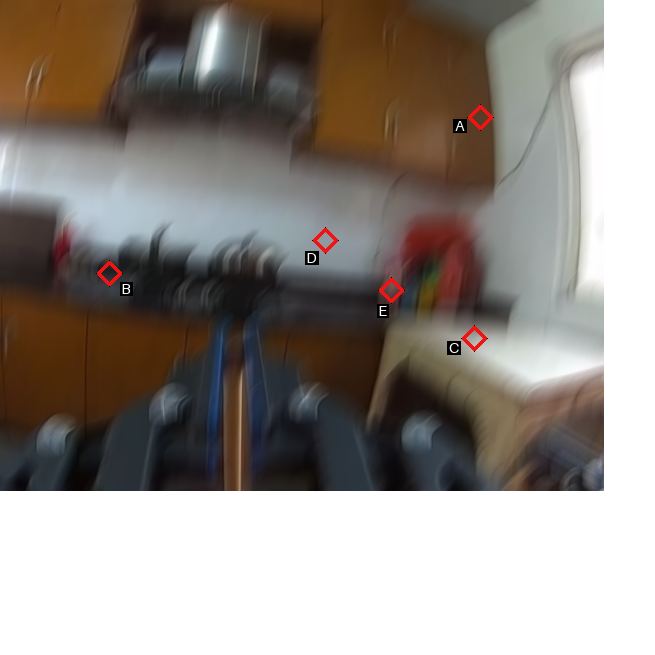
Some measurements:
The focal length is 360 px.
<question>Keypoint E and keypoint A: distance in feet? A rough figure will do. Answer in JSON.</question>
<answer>{"result_ft": 4}</answer>
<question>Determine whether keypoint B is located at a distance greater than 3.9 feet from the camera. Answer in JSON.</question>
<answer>{"result": true}</answer>
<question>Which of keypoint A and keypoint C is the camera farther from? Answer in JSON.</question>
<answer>{"result": "keypoint A"}</answer>
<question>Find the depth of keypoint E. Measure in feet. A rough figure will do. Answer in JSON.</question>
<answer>{"result_ft": 7}</answer>
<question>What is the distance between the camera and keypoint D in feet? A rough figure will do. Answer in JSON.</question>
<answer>{"result_ft": 7}</answer>
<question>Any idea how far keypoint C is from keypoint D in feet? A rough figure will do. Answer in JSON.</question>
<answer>{"result_ft": 3}</answer>
